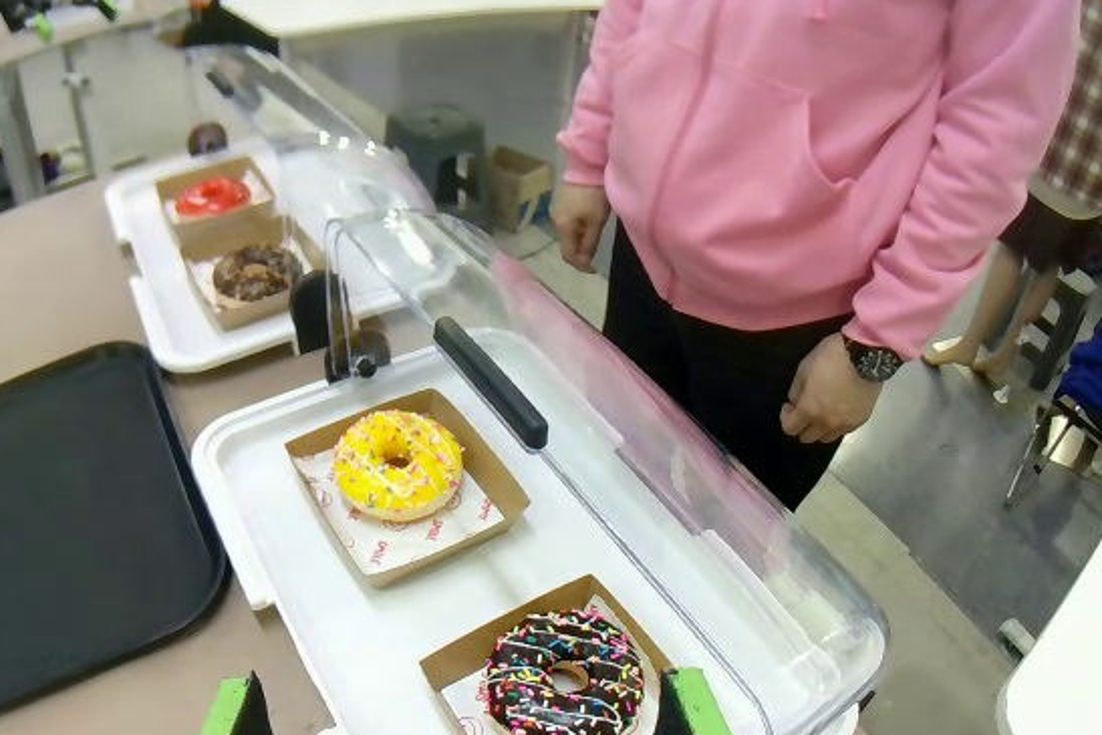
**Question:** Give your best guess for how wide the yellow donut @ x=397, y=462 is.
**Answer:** 3.6 inches.

